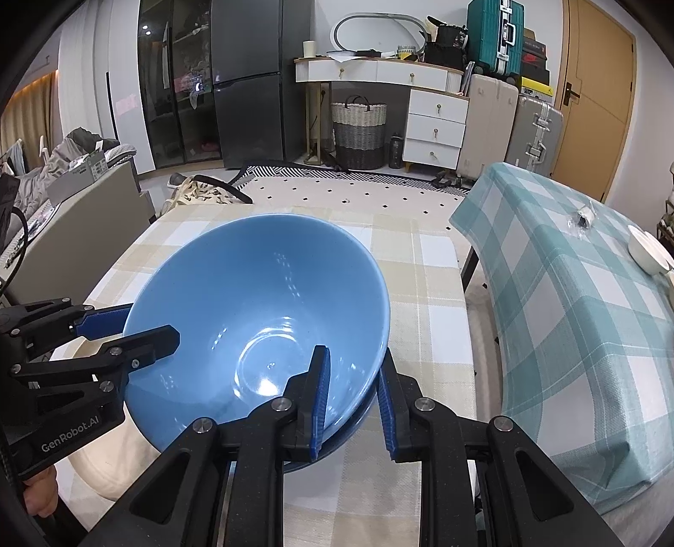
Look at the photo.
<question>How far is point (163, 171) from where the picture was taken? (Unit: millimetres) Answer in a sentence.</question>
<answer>The distance from the camera to point (163, 171) is 1812mm.</answer>
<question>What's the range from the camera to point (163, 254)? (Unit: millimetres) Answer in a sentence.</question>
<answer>From where the picture was taken, point (163, 254) is about 381mm away.</answer>
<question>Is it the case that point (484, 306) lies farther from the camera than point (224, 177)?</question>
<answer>No</answer>
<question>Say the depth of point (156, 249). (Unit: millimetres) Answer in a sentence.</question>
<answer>The distance between the camera and point (156, 249) comes out to 393mm.</answer>
